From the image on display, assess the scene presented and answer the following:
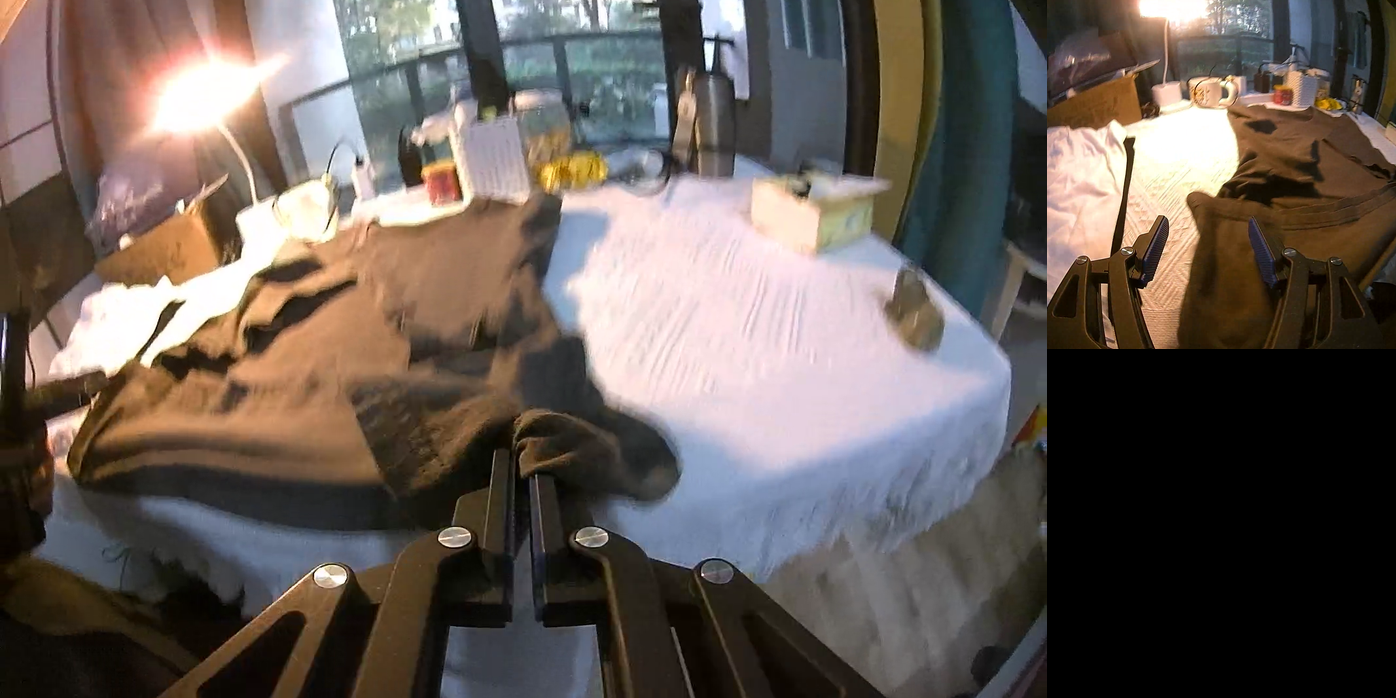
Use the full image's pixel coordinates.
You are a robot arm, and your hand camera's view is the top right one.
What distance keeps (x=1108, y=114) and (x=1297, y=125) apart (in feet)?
1.500

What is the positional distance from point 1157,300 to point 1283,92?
0.569 metres

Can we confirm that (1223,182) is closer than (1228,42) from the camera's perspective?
Yes

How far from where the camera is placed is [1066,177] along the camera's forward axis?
0.167 meters

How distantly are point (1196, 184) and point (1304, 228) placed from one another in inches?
5.60

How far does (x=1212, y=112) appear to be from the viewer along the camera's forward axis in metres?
0.415

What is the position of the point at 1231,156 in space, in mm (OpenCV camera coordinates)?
(17, -29, 262)

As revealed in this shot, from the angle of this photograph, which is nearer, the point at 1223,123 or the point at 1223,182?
the point at 1223,182

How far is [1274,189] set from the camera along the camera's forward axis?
0.642ft

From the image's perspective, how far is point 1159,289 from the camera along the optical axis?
113 millimetres

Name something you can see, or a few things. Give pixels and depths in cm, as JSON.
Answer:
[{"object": "lamp", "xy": [1167, 91], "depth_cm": 41.1}, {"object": "cardboard box", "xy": [1097, 105], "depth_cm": 27.9}, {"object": "mug", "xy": [1210, 91], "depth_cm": 41.6}]

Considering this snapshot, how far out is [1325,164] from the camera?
9.76 inches

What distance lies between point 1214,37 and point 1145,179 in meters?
0.528

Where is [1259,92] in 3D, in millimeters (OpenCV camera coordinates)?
(132, -271, 496)

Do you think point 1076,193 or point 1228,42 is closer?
point 1076,193

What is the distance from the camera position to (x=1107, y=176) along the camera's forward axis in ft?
0.634

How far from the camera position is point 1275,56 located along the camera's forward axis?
0.513 meters

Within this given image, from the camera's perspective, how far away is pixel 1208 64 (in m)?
0.473
